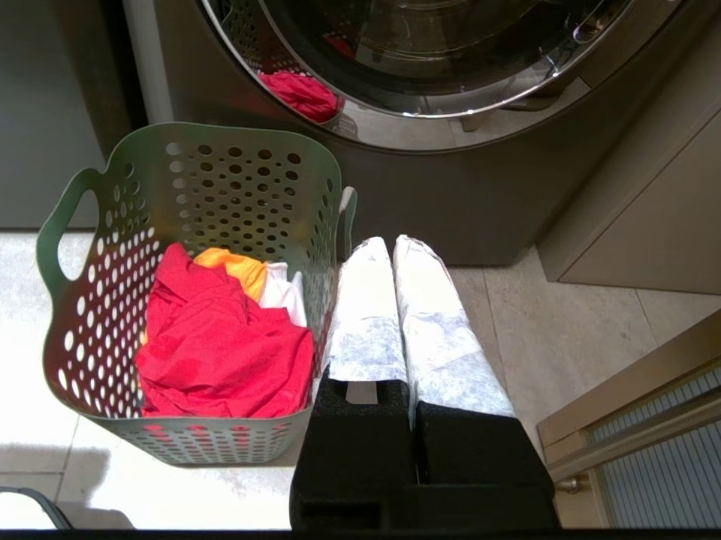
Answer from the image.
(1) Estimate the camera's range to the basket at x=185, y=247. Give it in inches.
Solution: It's roughly 29.8 inches from the lens.
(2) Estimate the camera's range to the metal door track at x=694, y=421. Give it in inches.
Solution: It's roughly 16.7 inches from the lens.
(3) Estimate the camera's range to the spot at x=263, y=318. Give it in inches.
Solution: It's roughly 27.9 inches from the lens.
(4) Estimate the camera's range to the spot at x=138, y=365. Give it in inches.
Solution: It's roughly 24.4 inches from the lens.
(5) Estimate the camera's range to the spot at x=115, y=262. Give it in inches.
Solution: It's roughly 22.3 inches from the lens.
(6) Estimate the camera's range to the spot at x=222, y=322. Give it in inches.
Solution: It's roughly 24.8 inches from the lens.
